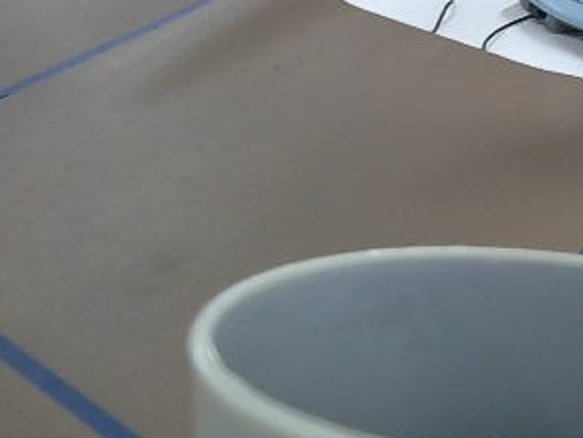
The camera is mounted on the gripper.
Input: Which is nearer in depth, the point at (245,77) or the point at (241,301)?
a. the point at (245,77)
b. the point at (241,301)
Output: b
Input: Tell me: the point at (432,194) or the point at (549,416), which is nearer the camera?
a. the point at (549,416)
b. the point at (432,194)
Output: a
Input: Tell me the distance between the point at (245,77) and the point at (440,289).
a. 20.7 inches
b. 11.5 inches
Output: a
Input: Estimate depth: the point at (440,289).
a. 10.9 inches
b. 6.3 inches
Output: b
